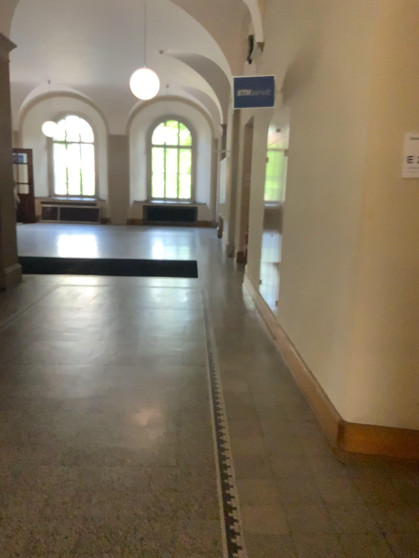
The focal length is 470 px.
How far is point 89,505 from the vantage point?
2.15m

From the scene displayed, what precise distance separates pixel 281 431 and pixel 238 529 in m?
0.89

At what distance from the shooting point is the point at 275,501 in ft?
7.27

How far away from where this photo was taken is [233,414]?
3062mm

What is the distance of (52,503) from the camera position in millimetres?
2162

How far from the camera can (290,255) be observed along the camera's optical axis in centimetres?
412

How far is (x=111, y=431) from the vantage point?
2.79 meters

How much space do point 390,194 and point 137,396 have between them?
210 centimetres

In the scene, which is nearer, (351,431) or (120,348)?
(351,431)

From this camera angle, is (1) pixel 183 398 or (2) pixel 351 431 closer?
(2) pixel 351 431

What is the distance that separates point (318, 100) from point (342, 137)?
69 centimetres

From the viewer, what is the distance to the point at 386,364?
8.12 feet

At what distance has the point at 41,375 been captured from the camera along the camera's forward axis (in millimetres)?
3568

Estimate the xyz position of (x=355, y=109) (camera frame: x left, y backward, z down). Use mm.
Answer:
(-764, -2441, -852)

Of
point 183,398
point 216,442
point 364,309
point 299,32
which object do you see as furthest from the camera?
point 299,32

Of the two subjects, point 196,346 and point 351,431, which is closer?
point 351,431

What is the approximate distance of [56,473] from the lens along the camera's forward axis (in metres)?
2.38

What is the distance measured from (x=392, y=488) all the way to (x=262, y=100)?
367 cm

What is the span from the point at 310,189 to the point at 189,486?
2.17 m

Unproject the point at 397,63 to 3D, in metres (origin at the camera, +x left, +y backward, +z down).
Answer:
(-0.89, -2.22, -0.99)

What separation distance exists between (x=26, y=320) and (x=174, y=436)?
9.20 feet

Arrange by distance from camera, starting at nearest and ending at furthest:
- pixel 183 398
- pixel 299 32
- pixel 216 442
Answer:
pixel 216 442 → pixel 183 398 → pixel 299 32

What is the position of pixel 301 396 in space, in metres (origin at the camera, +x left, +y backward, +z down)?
(-0.66, -3.34, 0.88)
